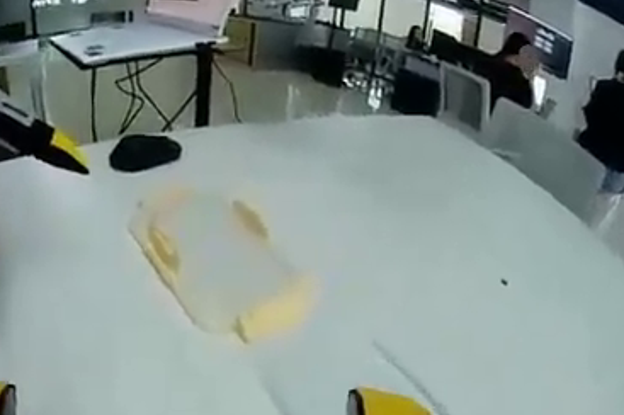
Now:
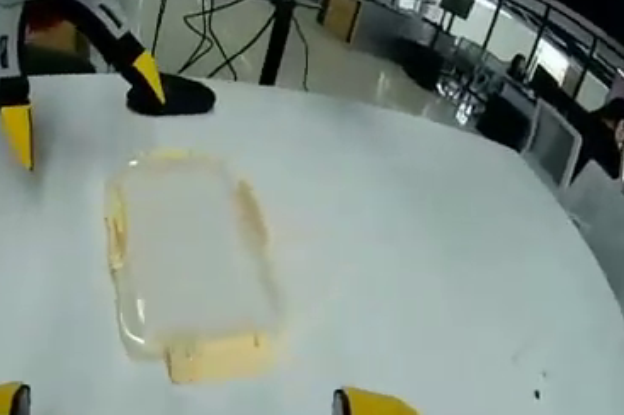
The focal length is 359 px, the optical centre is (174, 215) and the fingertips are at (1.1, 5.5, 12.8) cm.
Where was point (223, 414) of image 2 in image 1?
[289, 352]
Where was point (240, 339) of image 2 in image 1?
[281, 301]
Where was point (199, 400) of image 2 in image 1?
[267, 350]
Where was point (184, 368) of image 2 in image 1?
[249, 329]
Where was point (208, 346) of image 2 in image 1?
[260, 309]
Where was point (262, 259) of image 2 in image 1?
[270, 247]
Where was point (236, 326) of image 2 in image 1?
[272, 294]
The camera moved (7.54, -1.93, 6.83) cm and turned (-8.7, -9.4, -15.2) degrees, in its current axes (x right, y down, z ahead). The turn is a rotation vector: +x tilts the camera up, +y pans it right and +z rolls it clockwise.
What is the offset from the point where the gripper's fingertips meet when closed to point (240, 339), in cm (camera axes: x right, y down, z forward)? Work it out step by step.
In image 1: (281, 301)
Lens distortion: small
With the camera's turn undone = (281, 301) rotated by (8.7, 9.4, 15.2) degrees = (323, 282)
Shift in x = 323 - 240 = 83 px
Pixels from centre = 323 - 174 = 149 px
Depth = (focal length · move right - pixels from centre · move ahead) / shift = (359 · 7.54 - 149 · 6.83) / 83 = (2706.86 - 1017.67) / 83 = 1689.19 / 83 = 20.4 cm
Right of the camera ≈ 4.0 cm
Down from the camera ≈ 7.4 cm
From the fingertips = (right, down, depth) - fingertips = (4.0, 7.4, 20.4) - (1.1, 5.5, 12.8) = (2.9, 1.9, 7.6) cm
Is that point where the fingertips would close? no
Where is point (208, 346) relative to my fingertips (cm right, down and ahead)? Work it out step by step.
In image 1: (260, 309)
Lens distortion: small
With the camera's turn undone = (260, 309) rotated by (8.7, 9.4, 15.2) degrees = (299, 283)
Shift in x = 299 - 208 = 91 px
Pixels from centre = 299 - 174 = 125 px
Depth = (focal length · move right - pixels from centre · move ahead) / shift = (359 · 7.54 - 125 · 6.83) / 91 = (2706.86 - 853.75) / 91 = 1853.11 / 91 = 20.4 cm
Right of the camera ≈ 2.0 cm
Down from the camera ≈ 7.8 cm
From the fingertips = (right, down, depth) - fingertips = (2.0, 7.8, 20.4) - (1.1, 5.5, 12.8) = (0.9, 2.3, 7.6) cm
Is that point where the fingertips would close? no
